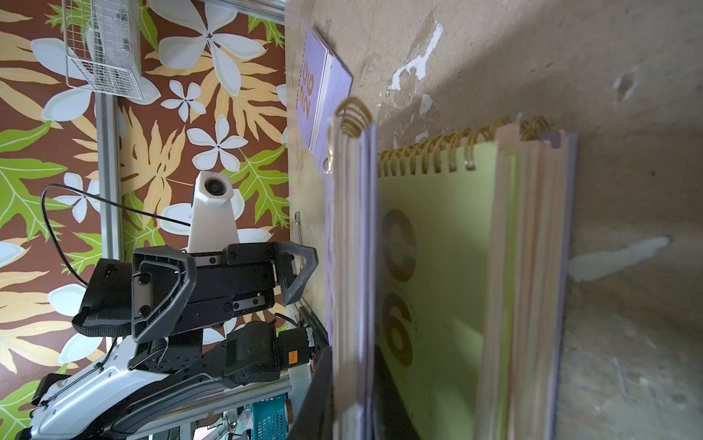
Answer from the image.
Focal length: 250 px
Taking the spot at (575,57) as the reference, how far behind it is the spot at (284,178) in depth? Roughly 0.659 m farther from the camera.
Do you think the spot at (413,16) or the spot at (138,168) is closer to the camera? It looks like the spot at (413,16) is nearer.
the depth at the spot at (278,349)? The depth is 0.449 m.
I'd like to know the distance between the spot at (575,57) and the spot at (278,349). About 0.501 m apart.
Tell me the distance from the viewpoint to the spot at (111,413). About 0.354 m from the camera.
Could you estimate how far the spot at (377,340) is from the camera? The spot at (377,340) sits about 0.157 m away.
